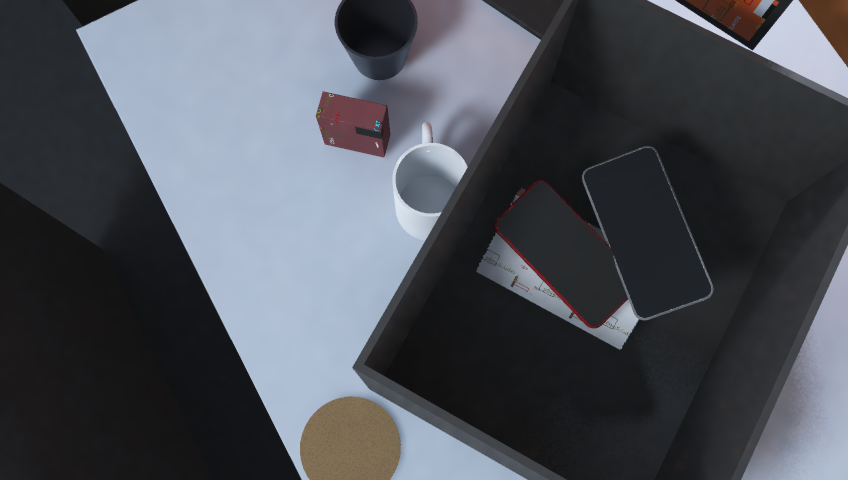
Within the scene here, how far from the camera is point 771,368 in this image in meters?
0.702

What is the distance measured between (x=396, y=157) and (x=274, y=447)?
767mm

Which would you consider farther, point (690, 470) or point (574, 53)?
point (574, 53)

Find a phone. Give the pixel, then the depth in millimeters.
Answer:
(647, 233), 834 millimeters

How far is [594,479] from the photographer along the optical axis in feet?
2.846

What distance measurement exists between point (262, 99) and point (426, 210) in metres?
0.225

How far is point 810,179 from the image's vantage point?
0.871 m

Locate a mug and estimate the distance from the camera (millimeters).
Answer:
(425, 183), 942 millimeters

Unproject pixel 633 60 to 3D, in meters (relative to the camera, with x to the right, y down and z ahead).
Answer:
(0.203, -0.174, 0.842)

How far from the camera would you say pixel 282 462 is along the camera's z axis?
1.519m

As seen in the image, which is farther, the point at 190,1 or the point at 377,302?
the point at 190,1

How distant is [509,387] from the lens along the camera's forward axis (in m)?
0.890

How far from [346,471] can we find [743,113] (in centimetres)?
52.0

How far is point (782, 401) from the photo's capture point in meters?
0.889

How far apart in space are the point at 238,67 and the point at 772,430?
69.1 cm

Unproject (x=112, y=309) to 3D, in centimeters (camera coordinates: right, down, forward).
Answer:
(-52.2, 11.6, 145.5)

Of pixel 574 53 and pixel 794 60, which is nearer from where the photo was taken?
pixel 574 53

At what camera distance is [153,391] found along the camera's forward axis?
143.5cm

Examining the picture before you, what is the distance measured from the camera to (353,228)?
934 millimetres
